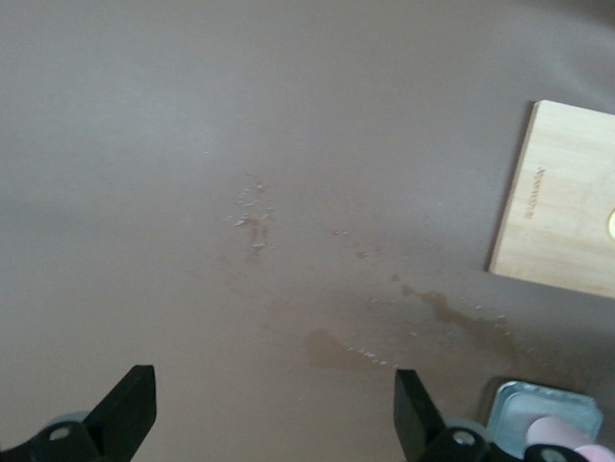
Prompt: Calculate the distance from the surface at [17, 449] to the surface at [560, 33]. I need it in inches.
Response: 26.8 inches.

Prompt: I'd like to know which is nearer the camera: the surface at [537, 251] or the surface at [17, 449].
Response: The surface at [17, 449].

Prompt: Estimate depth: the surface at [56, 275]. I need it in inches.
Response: 22.2 inches.

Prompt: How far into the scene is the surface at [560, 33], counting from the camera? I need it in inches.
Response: 21.3 inches.

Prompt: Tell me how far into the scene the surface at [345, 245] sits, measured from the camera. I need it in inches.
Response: 22.4 inches.

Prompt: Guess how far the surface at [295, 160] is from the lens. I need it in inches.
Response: 21.8 inches.

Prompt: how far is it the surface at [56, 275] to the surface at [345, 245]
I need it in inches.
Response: 16.2 inches.

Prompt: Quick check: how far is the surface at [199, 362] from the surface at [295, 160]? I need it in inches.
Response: 12.7 inches.

